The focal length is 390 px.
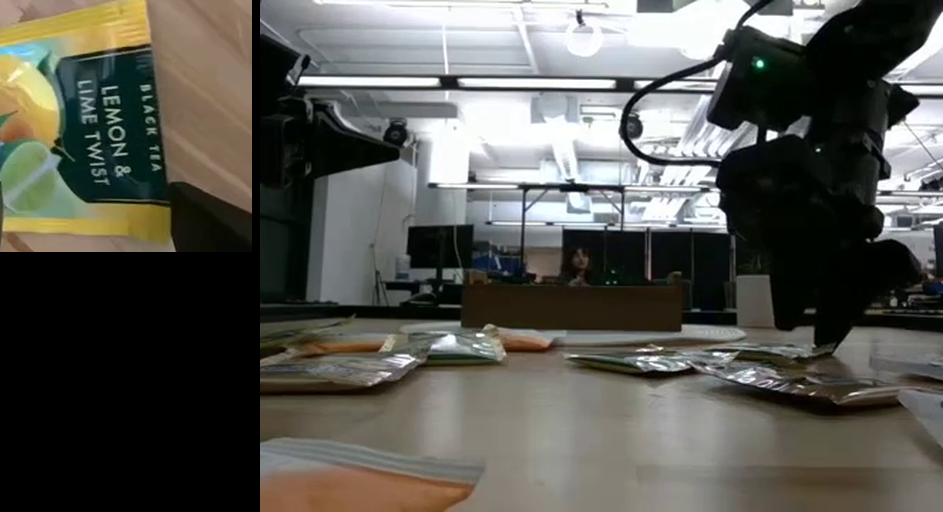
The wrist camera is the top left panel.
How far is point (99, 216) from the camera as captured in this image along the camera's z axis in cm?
11.5

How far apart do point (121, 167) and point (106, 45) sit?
3.3 cm

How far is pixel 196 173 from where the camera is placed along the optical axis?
10.6cm

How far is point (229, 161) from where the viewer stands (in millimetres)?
104

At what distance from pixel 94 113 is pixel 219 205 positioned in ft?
0.124

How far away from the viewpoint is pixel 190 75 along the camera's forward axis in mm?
99

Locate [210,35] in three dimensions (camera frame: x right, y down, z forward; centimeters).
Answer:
(1.9, -2.1, 9.5)

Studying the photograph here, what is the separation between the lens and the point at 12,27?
10.3cm

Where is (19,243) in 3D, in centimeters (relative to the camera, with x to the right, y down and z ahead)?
(-3.5, 3.9, 12.5)

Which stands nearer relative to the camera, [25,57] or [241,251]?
[241,251]

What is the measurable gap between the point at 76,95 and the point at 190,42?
31mm

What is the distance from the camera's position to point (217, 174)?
105mm

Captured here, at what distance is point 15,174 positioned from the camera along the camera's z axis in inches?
4.54

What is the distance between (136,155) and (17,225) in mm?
47

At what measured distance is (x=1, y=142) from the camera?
0.370ft

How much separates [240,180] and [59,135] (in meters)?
0.048

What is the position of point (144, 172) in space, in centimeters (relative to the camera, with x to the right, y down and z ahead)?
(0.4, 1.2, 10.7)

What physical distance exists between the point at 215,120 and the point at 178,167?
16 millimetres

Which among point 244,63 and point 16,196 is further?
point 16,196

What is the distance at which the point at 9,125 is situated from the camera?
0.111 metres

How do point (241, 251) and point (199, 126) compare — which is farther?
point (199, 126)
